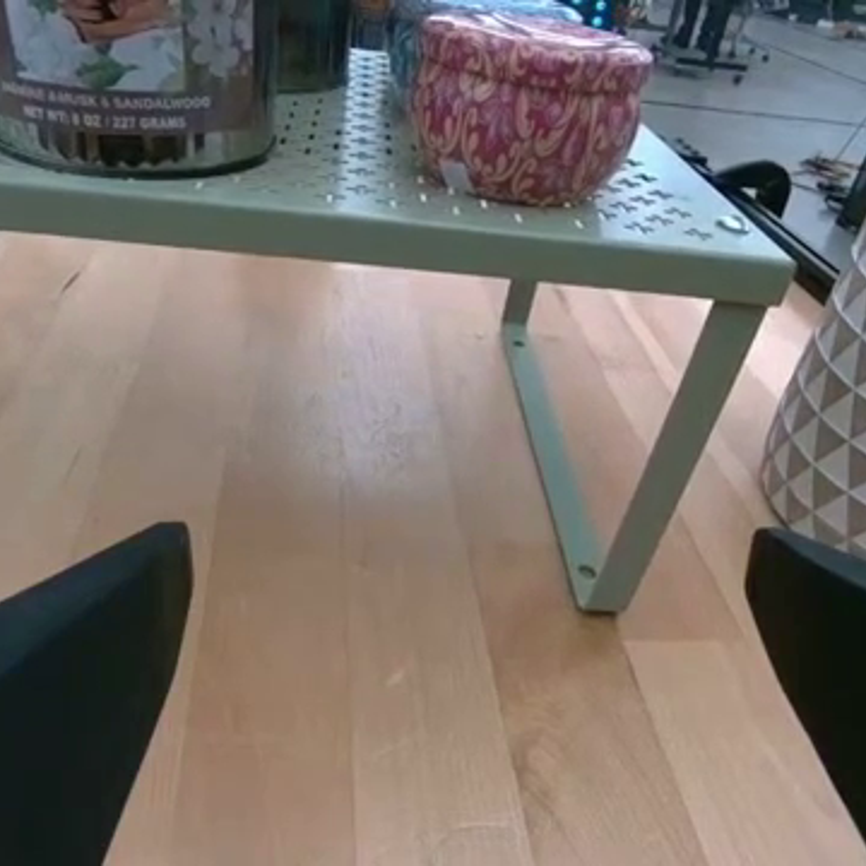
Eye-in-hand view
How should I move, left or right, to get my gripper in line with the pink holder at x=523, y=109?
right

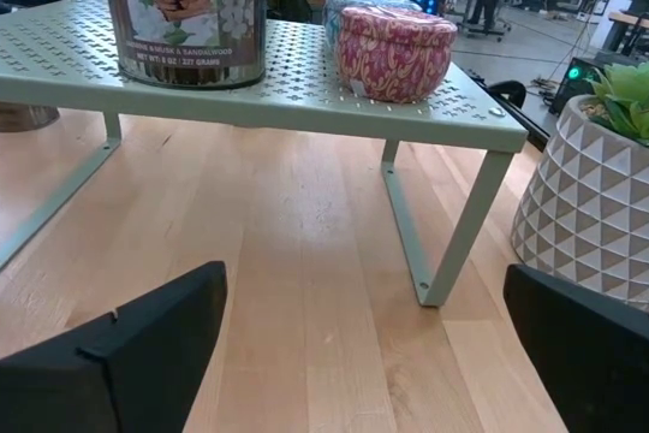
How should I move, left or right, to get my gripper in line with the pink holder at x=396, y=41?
right

